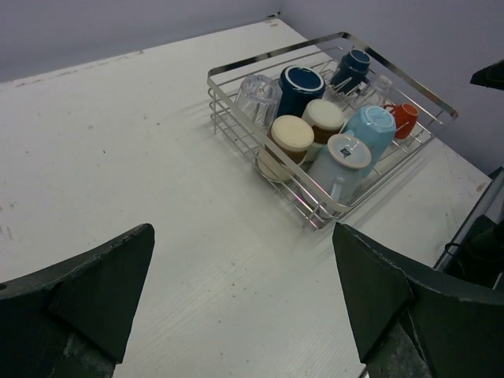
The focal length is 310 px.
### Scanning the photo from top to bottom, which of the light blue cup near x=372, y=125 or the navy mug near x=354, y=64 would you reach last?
the light blue cup

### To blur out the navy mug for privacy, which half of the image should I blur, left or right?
right

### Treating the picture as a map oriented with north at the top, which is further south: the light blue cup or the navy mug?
the light blue cup

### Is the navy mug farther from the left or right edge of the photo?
left

